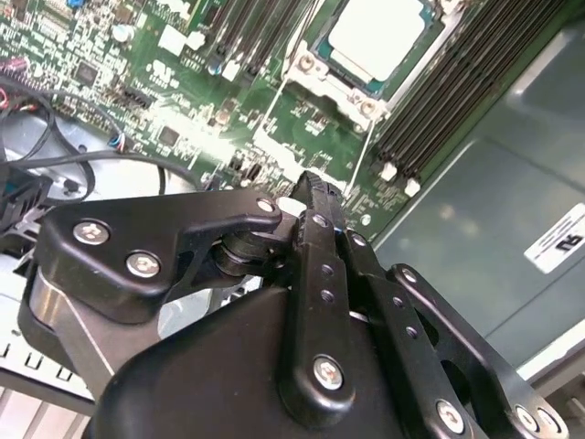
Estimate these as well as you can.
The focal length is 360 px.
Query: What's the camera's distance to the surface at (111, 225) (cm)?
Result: 7 cm
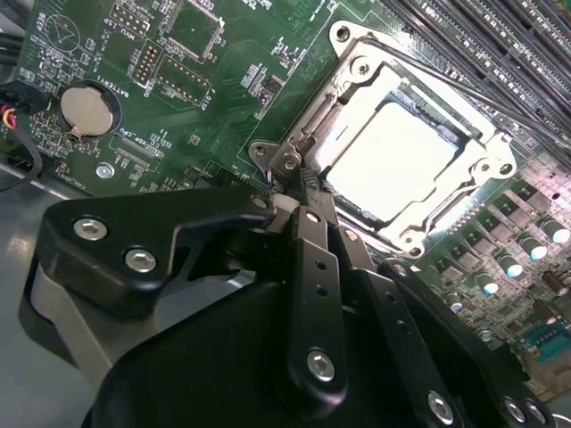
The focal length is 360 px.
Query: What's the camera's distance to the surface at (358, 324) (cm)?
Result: 9 cm
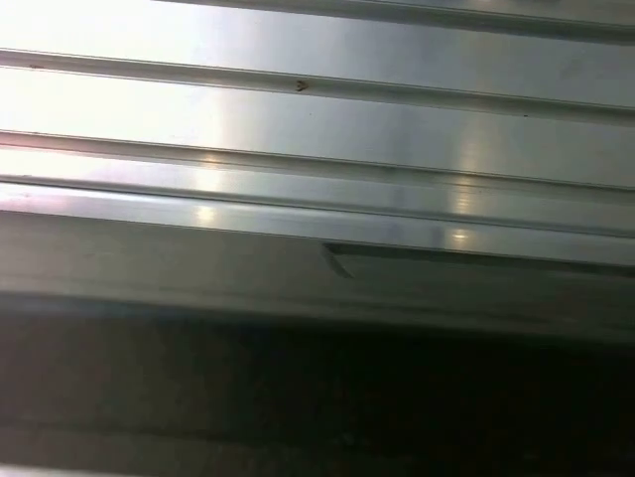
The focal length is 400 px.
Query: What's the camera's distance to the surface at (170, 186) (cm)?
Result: 22 cm
